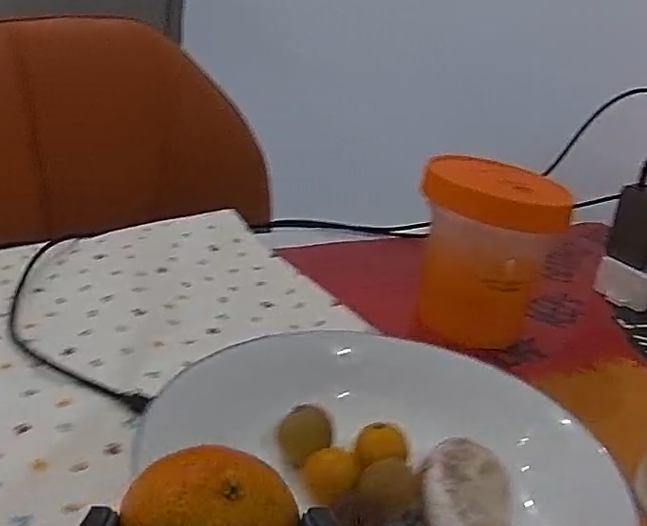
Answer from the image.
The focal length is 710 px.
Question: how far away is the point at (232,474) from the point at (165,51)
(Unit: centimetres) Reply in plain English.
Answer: The distance separating the point at (165,51) and the point at (232,474) is roughly 67.9 cm.

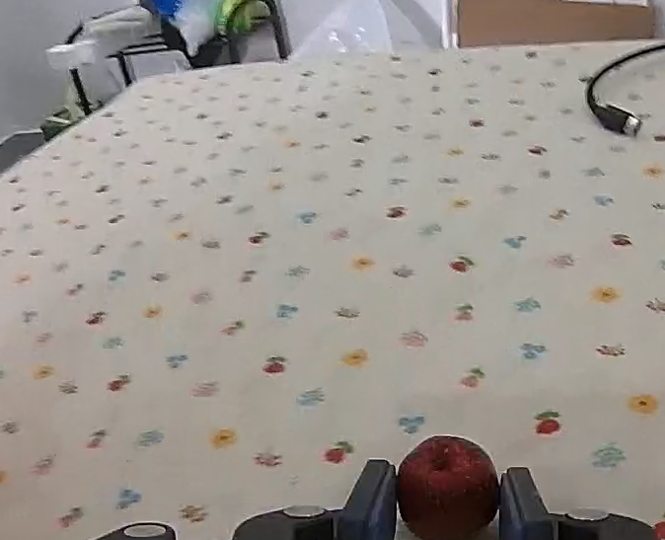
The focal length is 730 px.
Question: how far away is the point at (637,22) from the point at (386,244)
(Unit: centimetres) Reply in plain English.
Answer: The distance separating the point at (386,244) and the point at (637,22) is roughly 139.1 cm.

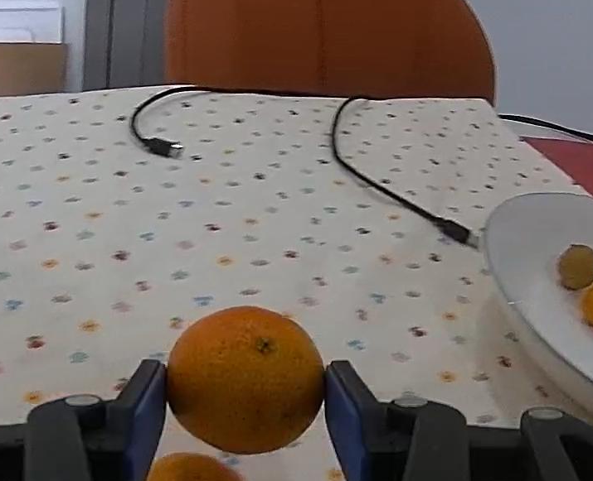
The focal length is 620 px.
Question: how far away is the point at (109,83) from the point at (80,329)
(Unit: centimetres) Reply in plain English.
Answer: The distance separating the point at (80,329) and the point at (109,83) is roughly 152.5 cm.

